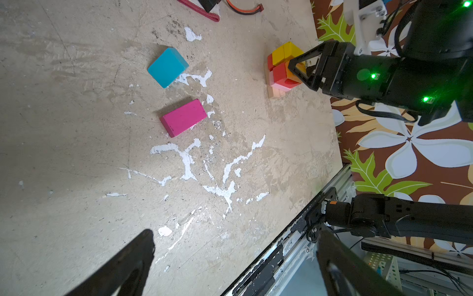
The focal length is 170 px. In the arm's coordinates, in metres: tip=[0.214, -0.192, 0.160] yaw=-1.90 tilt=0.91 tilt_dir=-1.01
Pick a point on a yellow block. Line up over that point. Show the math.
Yellow block: at (278, 53)
Spot straight below the gripper: (157, 209)
Offset right in the picture ≈ 0.195 m
Offset up in the picture ≈ 0.272 m
Picture right, in the arm's axes = (cos(yaw), sin(yaw)) = (cos(-1.90), sin(-1.90)) = (-0.323, -0.946)
Picture up, in the arm's axes = (-sin(yaw), cos(yaw)) = (0.946, -0.323)
Move = offset right × picture right + offset up × picture up = 0.195 × (-0.323, -0.946) + 0.272 × (0.946, -0.323) = (0.194, -0.272) m
Target = tip + move = (0.214, -0.192) + (0.194, -0.272) = (0.408, -0.464) m
Length of the move = √(0.194² + (-0.272)²) = 0.334 m
Lined up to begin with (within 0.02 m)? 0.334 ≥ 0.02, so no
